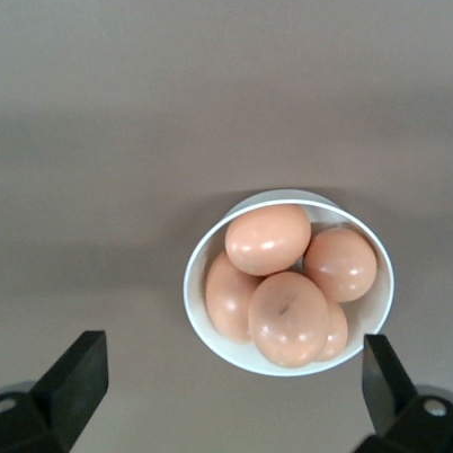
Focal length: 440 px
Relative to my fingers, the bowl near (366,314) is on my right.
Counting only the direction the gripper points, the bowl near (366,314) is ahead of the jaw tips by 3.7 in.
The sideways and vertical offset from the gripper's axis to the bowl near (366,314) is 2.8 in to the right and 1.2 in down.
